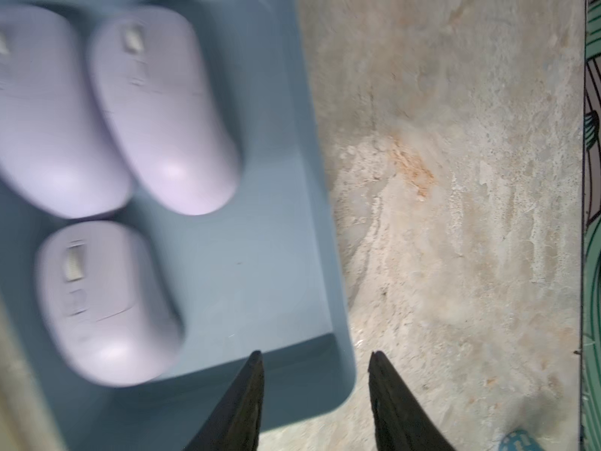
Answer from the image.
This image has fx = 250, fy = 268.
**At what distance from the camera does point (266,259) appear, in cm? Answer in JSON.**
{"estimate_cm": 19.0}

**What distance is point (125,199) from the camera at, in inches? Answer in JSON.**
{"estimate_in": 6.5}

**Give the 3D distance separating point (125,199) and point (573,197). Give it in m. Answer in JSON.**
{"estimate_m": 0.366}

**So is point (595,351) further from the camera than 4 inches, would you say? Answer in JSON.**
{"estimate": true}

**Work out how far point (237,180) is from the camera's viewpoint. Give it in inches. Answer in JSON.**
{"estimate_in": 6.5}

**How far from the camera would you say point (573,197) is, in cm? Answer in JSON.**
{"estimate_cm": 22.2}

